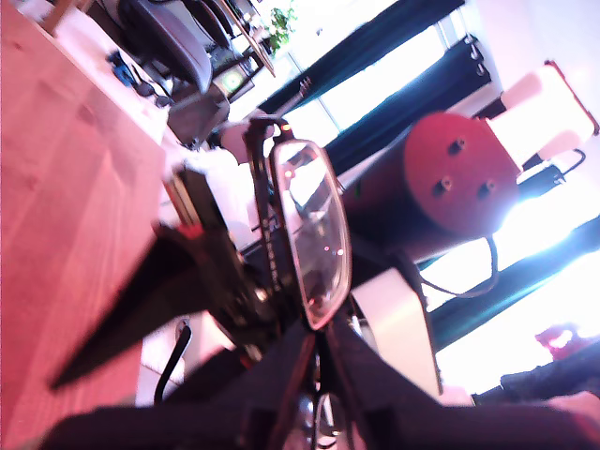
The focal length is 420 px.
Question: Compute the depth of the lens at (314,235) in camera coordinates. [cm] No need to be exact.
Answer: Approx. 11 centimetres

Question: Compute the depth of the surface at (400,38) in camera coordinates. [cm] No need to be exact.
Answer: Approx. 336 centimetres

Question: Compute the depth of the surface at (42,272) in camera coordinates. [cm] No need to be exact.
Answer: Approx. 32 centimetres

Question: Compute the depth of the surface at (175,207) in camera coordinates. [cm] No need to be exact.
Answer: Approx. 19 centimetres

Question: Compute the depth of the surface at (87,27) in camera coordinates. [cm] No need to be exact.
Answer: Approx. 137 centimetres

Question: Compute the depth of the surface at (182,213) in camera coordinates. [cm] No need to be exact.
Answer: Approx. 19 centimetres

